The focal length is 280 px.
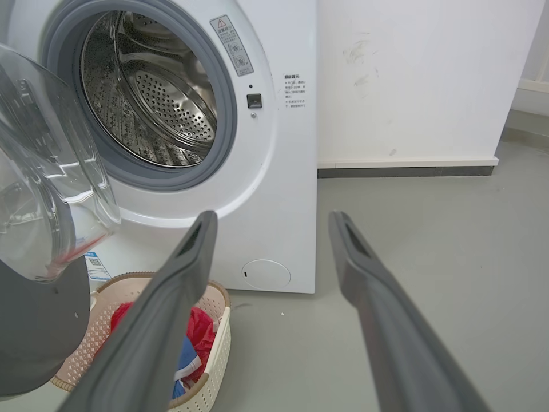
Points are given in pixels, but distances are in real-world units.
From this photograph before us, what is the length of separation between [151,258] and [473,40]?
1.127 m

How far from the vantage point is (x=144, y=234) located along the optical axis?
625 millimetres

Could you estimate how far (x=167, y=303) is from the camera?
2.95 inches

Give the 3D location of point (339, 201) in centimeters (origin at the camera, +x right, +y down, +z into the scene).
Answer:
(23.6, -1.9, 104.7)

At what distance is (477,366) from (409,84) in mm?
822

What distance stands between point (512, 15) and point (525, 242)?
2.209 ft

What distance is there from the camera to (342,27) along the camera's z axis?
869 mm

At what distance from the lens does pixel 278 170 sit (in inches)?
19.34

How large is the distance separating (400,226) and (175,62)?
2.744 ft

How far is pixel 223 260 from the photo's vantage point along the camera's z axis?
0.645m

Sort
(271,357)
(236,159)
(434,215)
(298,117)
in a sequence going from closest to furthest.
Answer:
(298,117), (236,159), (271,357), (434,215)

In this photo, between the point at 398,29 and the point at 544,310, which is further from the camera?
the point at 398,29

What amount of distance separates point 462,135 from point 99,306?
1231 mm

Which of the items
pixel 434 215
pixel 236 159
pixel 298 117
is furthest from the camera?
pixel 434 215

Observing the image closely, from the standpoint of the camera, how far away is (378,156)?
109.7 centimetres

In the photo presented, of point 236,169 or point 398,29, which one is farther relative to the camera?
point 398,29

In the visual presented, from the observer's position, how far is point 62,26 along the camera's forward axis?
0.411 metres

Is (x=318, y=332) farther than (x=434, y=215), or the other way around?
(x=434, y=215)

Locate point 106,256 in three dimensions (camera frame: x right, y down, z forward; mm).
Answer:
(-418, 124, 692)

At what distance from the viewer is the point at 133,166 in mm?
582

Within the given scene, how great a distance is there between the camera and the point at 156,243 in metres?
0.638

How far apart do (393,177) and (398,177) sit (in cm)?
2.2

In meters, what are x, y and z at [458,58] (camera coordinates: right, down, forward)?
(0.584, -0.468, 0.891)
